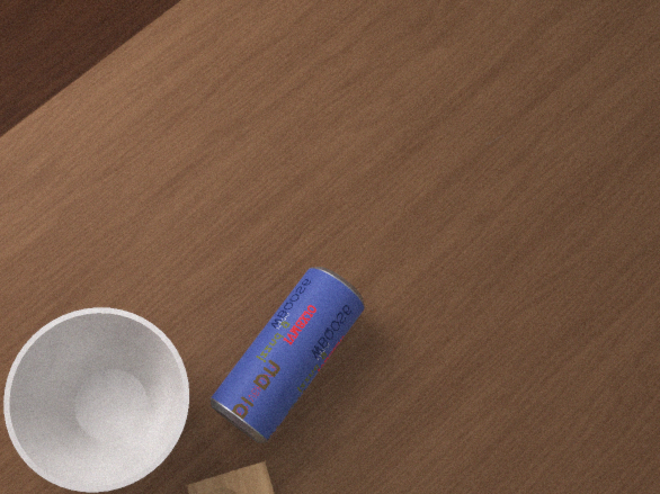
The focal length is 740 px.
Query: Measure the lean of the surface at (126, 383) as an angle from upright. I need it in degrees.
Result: 90°
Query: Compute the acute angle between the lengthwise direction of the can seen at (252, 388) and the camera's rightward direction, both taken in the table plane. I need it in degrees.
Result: 55°
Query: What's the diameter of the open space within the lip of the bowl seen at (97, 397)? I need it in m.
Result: 0.120 m
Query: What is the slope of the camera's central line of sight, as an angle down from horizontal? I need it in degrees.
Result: 71°
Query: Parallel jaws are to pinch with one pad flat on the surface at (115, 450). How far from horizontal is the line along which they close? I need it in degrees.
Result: 30°
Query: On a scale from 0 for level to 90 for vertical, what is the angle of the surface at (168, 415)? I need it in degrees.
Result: 62°
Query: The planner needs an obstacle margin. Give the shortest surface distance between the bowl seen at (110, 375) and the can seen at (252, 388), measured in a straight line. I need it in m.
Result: 0.025 m
